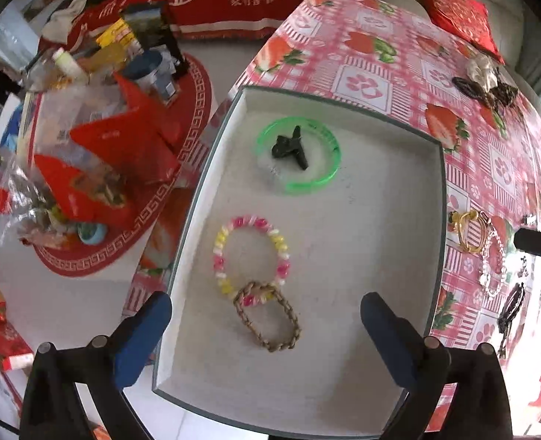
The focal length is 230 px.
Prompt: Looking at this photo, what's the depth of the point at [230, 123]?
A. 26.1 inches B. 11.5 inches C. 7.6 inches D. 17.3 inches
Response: C.

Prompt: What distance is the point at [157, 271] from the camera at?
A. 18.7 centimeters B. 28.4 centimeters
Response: A.

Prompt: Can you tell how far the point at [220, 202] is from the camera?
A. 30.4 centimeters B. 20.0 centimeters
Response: B.

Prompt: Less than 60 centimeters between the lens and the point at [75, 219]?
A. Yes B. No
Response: A.

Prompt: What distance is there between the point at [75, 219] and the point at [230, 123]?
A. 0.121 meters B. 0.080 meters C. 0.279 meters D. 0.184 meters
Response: C.

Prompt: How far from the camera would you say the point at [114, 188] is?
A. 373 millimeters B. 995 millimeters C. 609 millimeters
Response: A.

